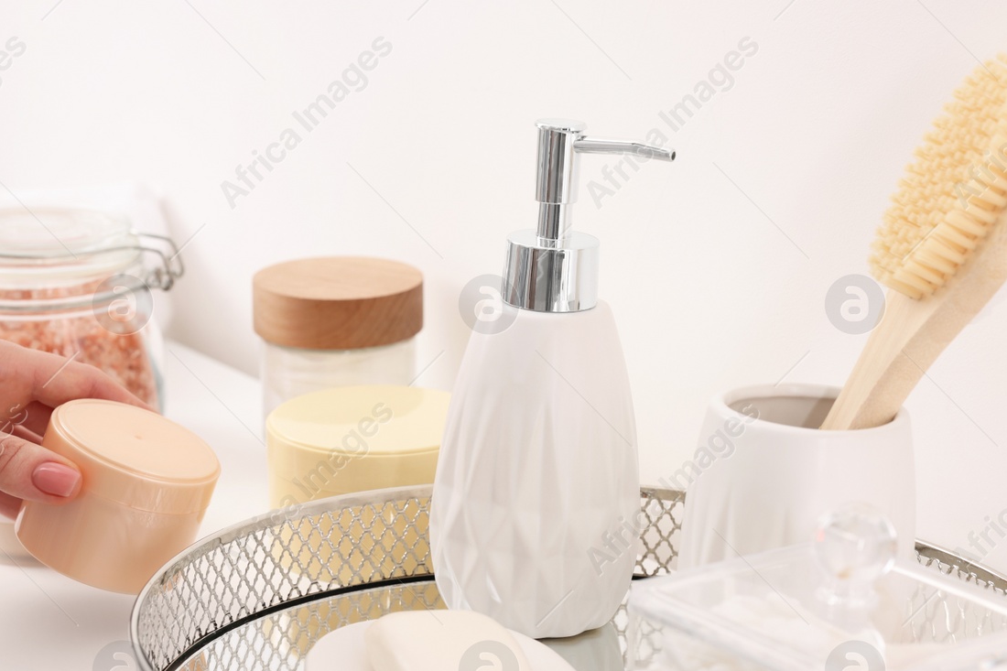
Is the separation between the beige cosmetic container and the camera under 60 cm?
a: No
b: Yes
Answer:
a
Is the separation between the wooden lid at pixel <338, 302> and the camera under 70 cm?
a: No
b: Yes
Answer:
a
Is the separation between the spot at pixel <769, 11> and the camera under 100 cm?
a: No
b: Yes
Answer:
b
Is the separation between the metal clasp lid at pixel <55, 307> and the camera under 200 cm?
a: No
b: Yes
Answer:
b
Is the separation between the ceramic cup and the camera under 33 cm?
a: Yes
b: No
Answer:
b
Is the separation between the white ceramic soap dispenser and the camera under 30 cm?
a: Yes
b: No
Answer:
b
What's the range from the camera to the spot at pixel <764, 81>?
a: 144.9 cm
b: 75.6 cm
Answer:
b
